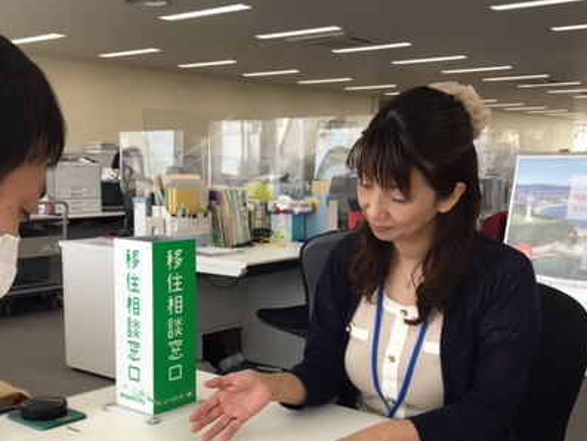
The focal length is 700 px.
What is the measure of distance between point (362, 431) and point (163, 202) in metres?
3.24

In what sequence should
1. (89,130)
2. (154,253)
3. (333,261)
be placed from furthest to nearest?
(89,130) > (333,261) > (154,253)

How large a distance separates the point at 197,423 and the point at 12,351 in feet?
13.3

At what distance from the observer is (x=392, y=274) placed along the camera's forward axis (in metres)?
1.61

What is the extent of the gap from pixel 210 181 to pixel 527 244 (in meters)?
3.39

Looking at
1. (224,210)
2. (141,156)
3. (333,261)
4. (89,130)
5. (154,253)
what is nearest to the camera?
(154,253)

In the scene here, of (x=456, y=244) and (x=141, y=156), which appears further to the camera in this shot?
(x=141, y=156)

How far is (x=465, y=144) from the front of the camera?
1.56 metres

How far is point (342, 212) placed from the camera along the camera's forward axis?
202 inches

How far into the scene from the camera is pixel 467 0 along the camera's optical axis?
714 cm

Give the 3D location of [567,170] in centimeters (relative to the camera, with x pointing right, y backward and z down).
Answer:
(100, -254, -18)

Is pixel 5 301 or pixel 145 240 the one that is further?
pixel 5 301

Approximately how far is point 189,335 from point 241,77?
13.4 metres

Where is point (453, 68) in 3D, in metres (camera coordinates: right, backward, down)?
(2.69, -11.92, -2.54)

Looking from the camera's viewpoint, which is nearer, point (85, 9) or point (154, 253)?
point (154, 253)

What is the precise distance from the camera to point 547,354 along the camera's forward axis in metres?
1.65

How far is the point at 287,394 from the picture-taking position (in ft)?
4.56

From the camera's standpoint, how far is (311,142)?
231 inches

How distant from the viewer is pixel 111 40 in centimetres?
1022

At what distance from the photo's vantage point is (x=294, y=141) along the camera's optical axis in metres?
5.87

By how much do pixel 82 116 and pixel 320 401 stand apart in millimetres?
11651

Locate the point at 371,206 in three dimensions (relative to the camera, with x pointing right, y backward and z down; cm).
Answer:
(17, -156, -3)

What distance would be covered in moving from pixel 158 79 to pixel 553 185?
467 inches
